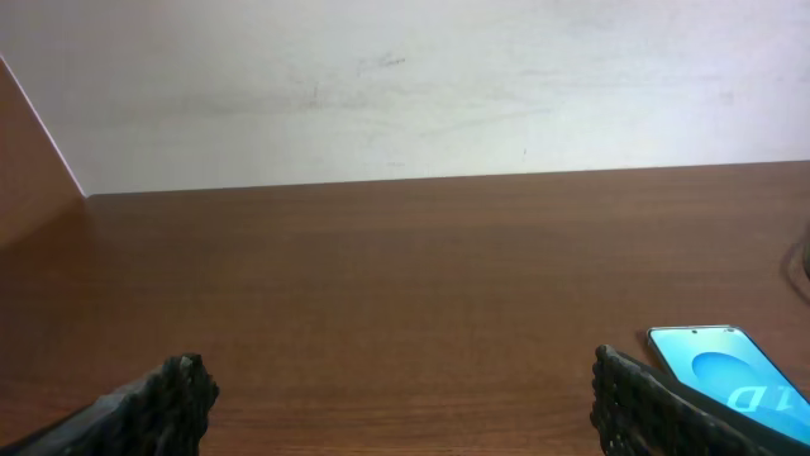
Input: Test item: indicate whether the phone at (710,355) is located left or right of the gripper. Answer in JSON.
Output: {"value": "right"}
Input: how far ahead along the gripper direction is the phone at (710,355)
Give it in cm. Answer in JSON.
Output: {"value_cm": 15.3}
